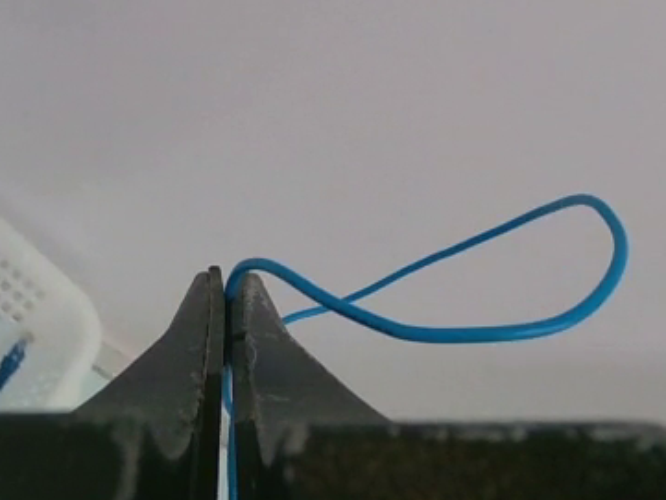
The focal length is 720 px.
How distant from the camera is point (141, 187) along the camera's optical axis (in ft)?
1.516

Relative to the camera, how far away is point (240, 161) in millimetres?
437

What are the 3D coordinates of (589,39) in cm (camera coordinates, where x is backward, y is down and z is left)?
(-35.9, -10.2, -12.2)

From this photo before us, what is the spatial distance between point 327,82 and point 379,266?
0.146 metres

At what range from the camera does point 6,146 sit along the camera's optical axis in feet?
1.475

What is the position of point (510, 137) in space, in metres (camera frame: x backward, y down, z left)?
(-0.404, -0.062, -0.095)

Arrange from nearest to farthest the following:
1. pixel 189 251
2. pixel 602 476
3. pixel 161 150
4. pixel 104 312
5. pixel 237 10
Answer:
pixel 602 476, pixel 237 10, pixel 161 150, pixel 189 251, pixel 104 312

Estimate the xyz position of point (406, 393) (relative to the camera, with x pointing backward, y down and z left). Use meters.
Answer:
(-0.593, 0.114, -0.057)

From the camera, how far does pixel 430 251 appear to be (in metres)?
0.474

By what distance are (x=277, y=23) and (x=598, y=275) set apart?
0.257 metres

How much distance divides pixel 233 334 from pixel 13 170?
41.4 cm

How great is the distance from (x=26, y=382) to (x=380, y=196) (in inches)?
10.34

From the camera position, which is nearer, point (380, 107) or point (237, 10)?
point (237, 10)

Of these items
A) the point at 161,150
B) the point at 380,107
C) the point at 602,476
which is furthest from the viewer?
the point at 161,150

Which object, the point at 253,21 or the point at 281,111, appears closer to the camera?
the point at 253,21

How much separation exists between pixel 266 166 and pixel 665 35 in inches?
8.63

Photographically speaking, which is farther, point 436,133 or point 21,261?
point 21,261

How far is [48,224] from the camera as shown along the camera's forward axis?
50.0 centimetres

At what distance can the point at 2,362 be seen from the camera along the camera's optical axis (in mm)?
479

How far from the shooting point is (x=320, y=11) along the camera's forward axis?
0.361m

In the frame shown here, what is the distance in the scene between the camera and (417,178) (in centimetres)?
43.2

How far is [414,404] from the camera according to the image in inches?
23.70

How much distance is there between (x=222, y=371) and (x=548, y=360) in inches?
18.78
